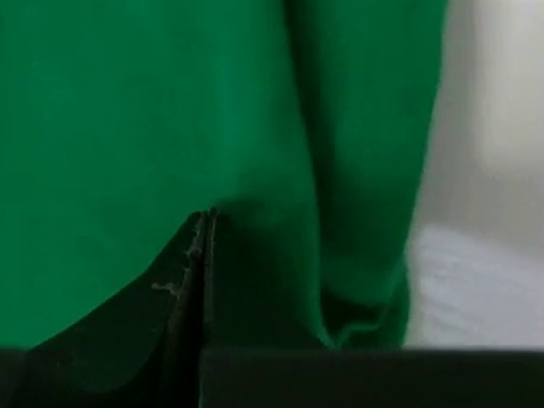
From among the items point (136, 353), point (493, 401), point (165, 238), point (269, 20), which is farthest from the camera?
point (165, 238)

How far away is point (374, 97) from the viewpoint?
0.453 ft

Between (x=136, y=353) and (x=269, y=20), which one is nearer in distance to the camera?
(x=136, y=353)

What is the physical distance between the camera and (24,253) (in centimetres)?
17.2

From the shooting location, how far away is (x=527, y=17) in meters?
0.133

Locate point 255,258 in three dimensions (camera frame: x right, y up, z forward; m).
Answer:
(-0.004, -0.011, 0.148)

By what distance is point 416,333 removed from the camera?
0.543 feet

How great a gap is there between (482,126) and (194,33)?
6.1cm

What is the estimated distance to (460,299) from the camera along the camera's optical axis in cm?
15.9

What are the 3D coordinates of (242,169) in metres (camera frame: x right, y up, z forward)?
(-0.006, 0.007, 0.143)

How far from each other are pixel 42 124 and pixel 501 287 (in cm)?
10.8

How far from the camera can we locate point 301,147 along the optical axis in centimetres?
14.1

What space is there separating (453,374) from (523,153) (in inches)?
4.59

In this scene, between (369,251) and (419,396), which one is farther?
(369,251)

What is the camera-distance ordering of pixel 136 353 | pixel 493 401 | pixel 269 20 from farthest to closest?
pixel 269 20 > pixel 136 353 > pixel 493 401

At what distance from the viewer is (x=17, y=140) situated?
161 millimetres

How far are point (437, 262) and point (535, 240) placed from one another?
0.069 ft

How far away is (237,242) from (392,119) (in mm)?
39

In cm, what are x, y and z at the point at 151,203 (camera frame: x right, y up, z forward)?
(-2.7, 0.0, 15.6)

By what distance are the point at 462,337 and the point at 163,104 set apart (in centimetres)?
8.4

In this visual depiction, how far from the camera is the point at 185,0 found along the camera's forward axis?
0.138m

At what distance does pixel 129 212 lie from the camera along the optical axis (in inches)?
6.25

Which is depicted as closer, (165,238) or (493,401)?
(493,401)
